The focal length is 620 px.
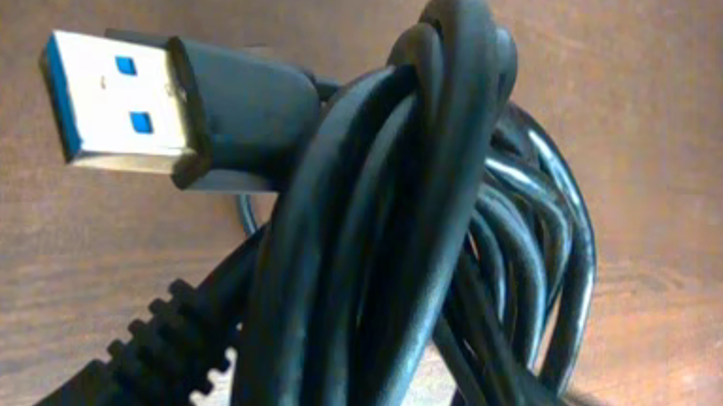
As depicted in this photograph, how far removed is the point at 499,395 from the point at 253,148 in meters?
0.064

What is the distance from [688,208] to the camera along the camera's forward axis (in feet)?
1.952

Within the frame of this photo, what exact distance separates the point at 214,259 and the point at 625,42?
396 mm

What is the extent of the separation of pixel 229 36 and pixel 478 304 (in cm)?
18.7

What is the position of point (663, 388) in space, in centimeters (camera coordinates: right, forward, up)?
(26.8, 56.2, -16.6)

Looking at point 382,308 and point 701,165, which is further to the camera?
point 701,165

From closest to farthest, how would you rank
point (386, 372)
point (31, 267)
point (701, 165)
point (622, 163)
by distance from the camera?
1. point (386, 372)
2. point (31, 267)
3. point (622, 163)
4. point (701, 165)

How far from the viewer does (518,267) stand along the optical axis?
0.423 ft

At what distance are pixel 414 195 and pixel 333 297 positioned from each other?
0.017 meters

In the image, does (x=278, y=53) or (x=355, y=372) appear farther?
(x=278, y=53)

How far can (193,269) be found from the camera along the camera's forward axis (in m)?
0.245

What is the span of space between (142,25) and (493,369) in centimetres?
18.8

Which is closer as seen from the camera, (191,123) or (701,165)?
(191,123)

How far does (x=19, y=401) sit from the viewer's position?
0.198 metres

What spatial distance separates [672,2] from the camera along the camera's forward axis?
56.5 centimetres

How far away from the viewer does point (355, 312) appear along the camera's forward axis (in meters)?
0.072

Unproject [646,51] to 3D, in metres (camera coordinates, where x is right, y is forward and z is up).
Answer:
(0.232, 0.531, 0.123)

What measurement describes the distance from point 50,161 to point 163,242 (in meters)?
0.052

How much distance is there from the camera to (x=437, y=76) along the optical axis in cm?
8.6

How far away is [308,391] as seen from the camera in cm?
6.7

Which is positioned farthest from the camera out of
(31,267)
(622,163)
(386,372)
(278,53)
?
(622,163)

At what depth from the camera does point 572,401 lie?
1.488ft

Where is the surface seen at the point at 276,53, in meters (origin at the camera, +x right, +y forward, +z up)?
(-0.038, 0.274, 0.066)
